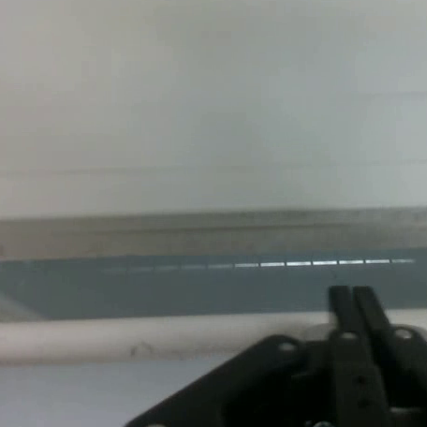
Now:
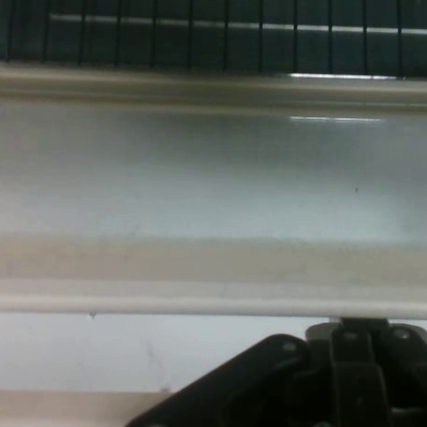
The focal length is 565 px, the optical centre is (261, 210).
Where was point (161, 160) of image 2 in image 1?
[185, 372]
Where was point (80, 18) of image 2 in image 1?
[122, 270]
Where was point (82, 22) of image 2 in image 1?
[124, 273]
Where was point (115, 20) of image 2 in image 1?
[149, 269]
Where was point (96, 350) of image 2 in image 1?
out of view
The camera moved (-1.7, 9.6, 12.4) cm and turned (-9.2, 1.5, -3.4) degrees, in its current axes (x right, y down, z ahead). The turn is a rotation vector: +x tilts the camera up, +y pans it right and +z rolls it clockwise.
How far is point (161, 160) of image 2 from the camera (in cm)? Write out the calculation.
In image 1: (185, 372)
Lens distortion: small
With the camera's turn undone = (185, 372) rotated by (9.2, -1.5, 3.4) degrees = (166, 273)
Parallax in y = 273 − 160 = 113 px
Pixels from centre = 273 − 210 = 63 px
Depth = (focal length × move down − pixels from centre × move ahead) ÷ parallax = (565 × 9.6 − 63 × 12.4) ÷ 113 = (5424 − 781.2) ÷ 113 = 4642.8 ÷ 113 = 41.1 cm
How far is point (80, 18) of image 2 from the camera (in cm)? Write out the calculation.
In image 1: (122, 270)
Lens distortion: small
With the camera's turn undone = (122, 270) rotated by (9.2, -1.5, 3.4) degrees = (106, 170)
Parallax in y = 170 − 18 = 152 px
Pixels from centre = 170 − 210 = -40 px
Depth = (focal length × move down − pixels from centre × move ahead) ÷ parallax = (565 × 9.6 − (-40) × 12.4) ÷ 152 = (5424 − (-496)) ÷ 152 = 5920 ÷ 152 = 38.9 cm
